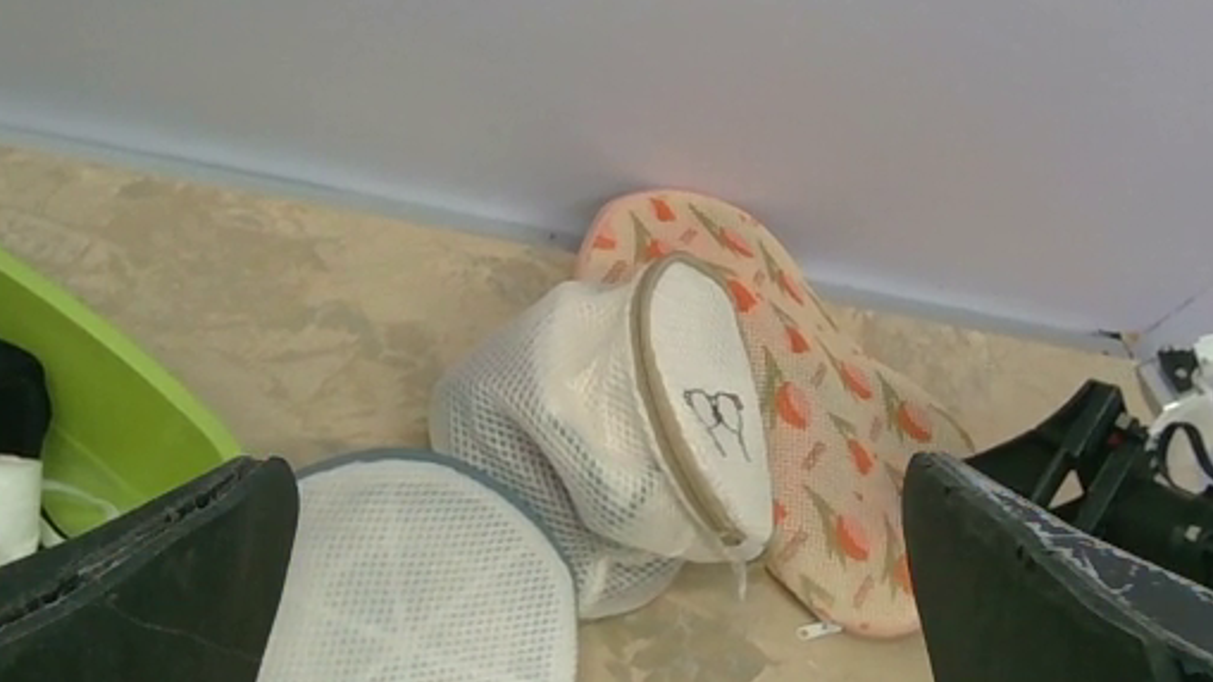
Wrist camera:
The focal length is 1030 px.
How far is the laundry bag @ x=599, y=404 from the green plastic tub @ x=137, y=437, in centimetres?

19.4

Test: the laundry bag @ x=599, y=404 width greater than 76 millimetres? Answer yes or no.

Yes

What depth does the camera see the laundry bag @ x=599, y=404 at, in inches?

18.3

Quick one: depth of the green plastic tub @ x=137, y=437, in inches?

16.6

